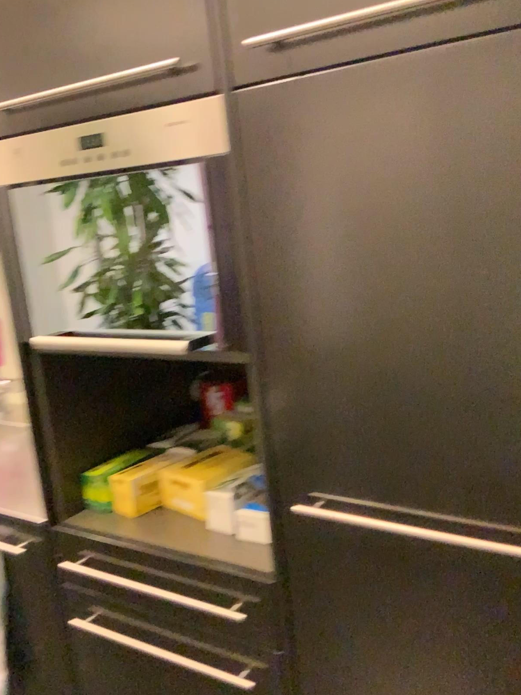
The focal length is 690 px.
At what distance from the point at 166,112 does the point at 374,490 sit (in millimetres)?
648

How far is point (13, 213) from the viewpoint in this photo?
4.42 feet

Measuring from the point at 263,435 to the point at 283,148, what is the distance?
1.40 feet

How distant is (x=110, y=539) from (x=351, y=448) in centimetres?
63

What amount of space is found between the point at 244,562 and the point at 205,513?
207 mm

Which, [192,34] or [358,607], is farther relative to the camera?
[358,607]

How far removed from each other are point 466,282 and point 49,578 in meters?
1.19

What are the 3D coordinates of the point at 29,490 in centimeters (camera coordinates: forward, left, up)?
(169, 55, -34)

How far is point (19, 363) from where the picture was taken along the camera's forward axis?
2275 mm

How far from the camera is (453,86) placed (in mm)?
795

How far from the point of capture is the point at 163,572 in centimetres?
132

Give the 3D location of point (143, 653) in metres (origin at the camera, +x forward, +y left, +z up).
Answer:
(1.40, 0.23, -0.60)

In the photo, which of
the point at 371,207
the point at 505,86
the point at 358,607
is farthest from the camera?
the point at 358,607

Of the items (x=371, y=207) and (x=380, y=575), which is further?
(x=380, y=575)

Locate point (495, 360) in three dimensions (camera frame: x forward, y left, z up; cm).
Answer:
(84, -29, -2)

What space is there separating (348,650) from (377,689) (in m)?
0.08

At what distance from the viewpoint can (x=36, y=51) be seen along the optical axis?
1181mm

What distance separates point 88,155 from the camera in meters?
1.19

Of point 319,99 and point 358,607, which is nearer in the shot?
point 319,99

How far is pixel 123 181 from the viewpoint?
117 centimetres

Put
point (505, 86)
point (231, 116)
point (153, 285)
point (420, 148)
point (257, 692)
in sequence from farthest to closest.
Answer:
point (257, 692) > point (153, 285) > point (231, 116) > point (420, 148) > point (505, 86)

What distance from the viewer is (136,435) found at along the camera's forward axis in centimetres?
159

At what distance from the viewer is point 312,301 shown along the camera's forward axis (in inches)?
38.1
